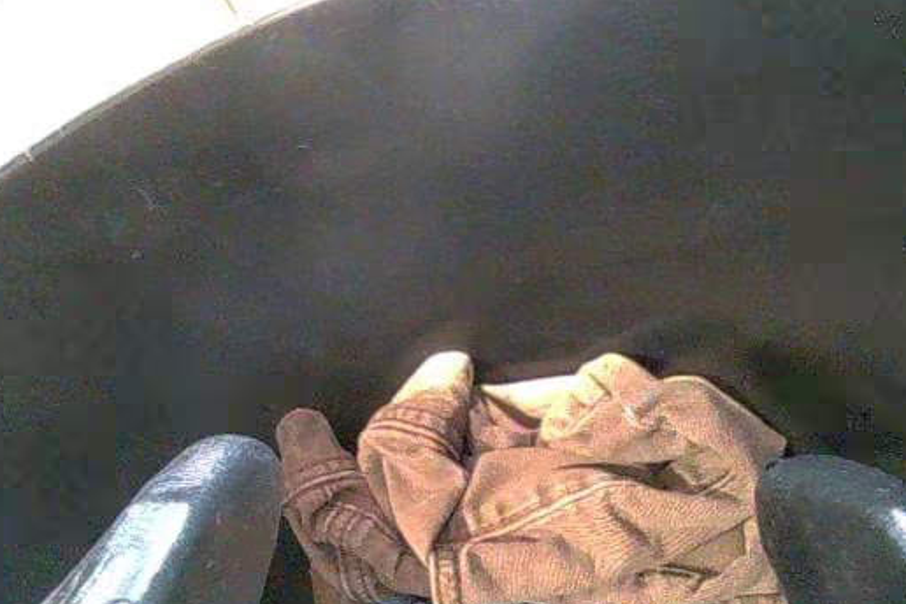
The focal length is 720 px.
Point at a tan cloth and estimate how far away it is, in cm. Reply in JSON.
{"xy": [596, 487], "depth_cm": 22.6}
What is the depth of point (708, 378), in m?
0.22
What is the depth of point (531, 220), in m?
0.20
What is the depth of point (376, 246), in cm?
22.5
